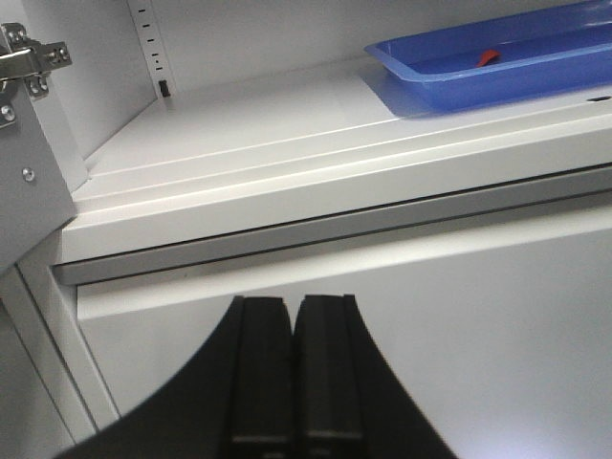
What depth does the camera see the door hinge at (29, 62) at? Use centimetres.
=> Roughly 27.9 centimeters.
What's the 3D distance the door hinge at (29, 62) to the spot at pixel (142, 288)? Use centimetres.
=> Around 15.8 centimeters, point to point.
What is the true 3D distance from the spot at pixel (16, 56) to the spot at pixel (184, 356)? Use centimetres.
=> 22.2 centimeters
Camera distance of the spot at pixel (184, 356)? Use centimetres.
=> 34.6 centimeters from the camera.
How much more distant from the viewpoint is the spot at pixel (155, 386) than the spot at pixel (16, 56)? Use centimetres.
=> Close to 7.6 centimeters.
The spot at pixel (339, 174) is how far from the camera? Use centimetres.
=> The spot at pixel (339, 174) sits about 30.2 centimeters away.
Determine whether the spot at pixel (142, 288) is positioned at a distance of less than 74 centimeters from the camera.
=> Yep
